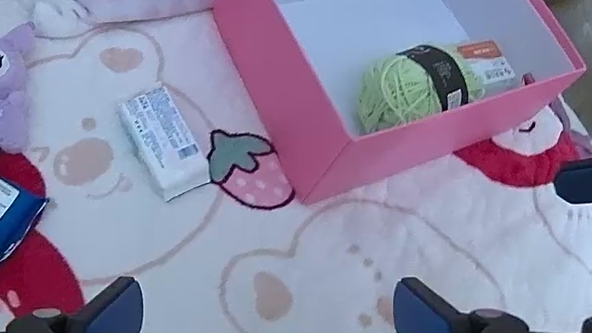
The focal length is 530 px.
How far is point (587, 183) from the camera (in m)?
0.175
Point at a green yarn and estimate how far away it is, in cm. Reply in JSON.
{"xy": [407, 85], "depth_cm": 40.6}
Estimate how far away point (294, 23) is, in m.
0.502
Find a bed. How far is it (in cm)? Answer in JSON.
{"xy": [301, 237], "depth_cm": 40.4}
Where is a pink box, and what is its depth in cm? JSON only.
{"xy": [294, 68], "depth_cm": 36.3}
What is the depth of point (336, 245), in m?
0.406
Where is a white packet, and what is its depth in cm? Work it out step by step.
Location: (163, 131)
Edge pixels: (139, 92), (190, 190)
Size in pixels = √((190 - 139)² + (190 - 92)²) = 110 px
Actual size ≈ 8.8 cm
Depth = focal length · actual size / size in pixels = 530 · 8.8 / 110 = 42.4 cm
